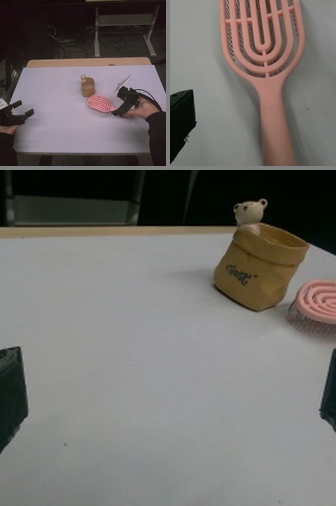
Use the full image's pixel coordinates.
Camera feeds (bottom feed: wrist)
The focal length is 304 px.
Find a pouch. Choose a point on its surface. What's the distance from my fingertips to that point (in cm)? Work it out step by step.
Where the fingertips would meet: pixel (174, 355), depth ≈ 11.2 cm
Pouch: pixel (258, 268), depth ≈ 31.6 cm
Ahead = object depth − fingertip depth = 31.6 − 11.2 = 20.4 cm
Right of the fingertips ≈ 10.7 cm
Down from the fingertips ≈ -7.9 cm
Straight-line distance = √(ahead² + right² + down²) = √(20.4² + 10.7² + (-7.9)²) = 24.4 cm
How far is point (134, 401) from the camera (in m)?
0.197
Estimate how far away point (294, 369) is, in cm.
26.7
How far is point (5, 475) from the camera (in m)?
0.141
